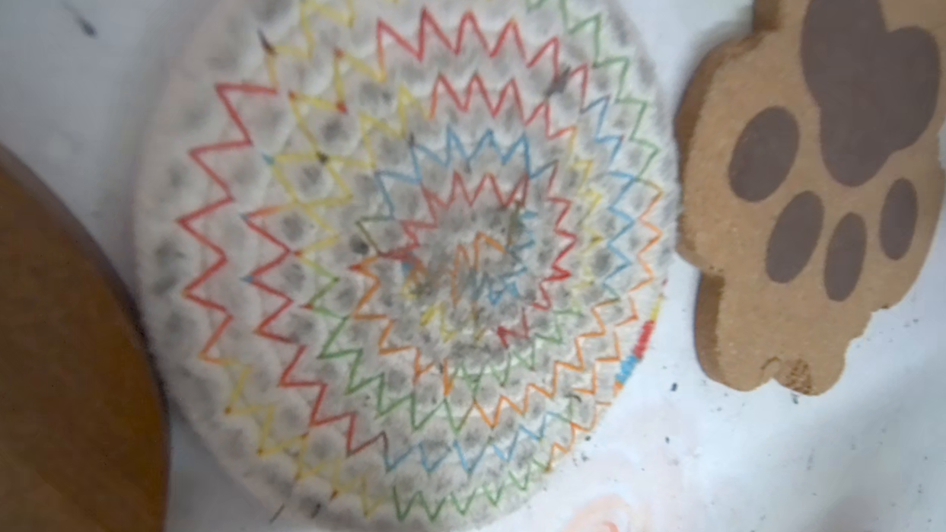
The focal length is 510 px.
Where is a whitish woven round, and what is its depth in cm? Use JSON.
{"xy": [403, 235], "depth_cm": 8.7}
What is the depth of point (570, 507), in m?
0.131
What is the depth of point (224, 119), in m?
0.072
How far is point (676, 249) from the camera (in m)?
0.123
